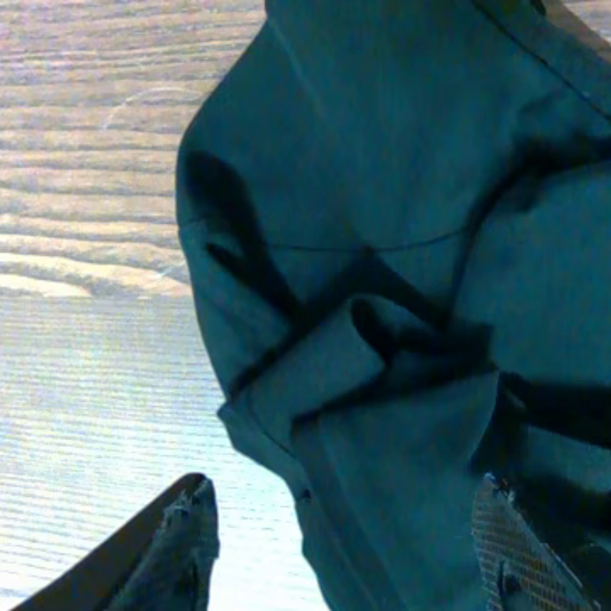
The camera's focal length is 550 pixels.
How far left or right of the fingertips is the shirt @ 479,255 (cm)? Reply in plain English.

The lateral offset of the shirt @ 479,255 from the gripper fingertips is 5.4 centimeters right.

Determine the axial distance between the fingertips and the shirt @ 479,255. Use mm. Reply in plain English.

The shirt @ 479,255 lies ahead of the gripper tips, along the gripper axis, by 138 millimeters.

